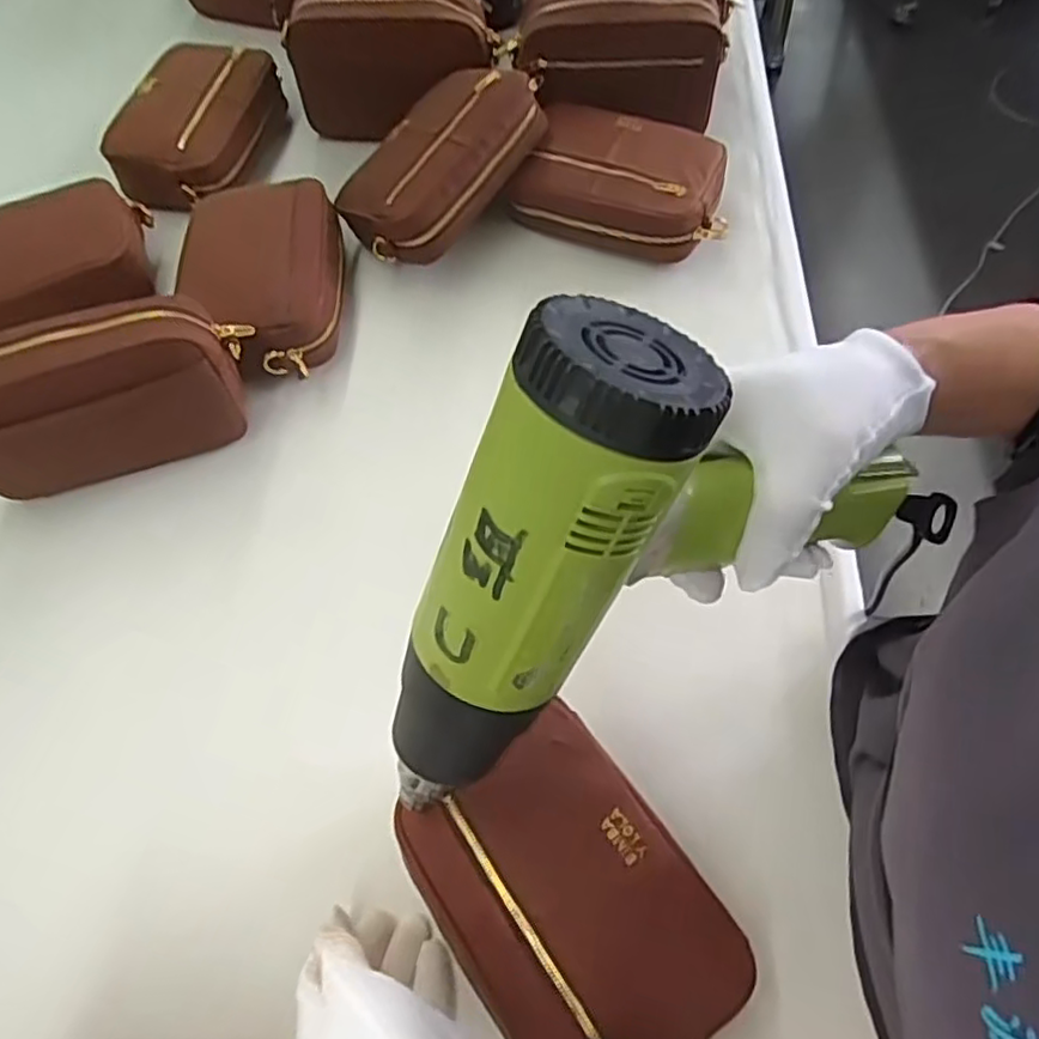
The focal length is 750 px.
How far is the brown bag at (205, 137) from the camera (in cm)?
72.6
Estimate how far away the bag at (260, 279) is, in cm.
63.6
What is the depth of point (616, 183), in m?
0.67
